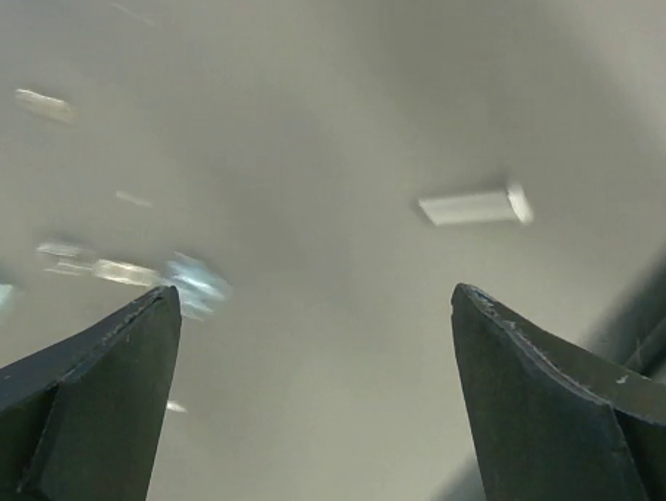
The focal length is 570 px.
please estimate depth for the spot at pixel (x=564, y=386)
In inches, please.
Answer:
3.3 inches.
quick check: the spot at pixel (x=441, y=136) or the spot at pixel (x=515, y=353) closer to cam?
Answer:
The spot at pixel (x=515, y=353).
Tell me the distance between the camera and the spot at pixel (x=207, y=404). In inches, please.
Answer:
9.7 inches.
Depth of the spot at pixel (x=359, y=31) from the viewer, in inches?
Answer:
10.1 inches.
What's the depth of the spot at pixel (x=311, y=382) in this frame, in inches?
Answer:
10.1 inches.
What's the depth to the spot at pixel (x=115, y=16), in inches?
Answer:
9.3 inches.
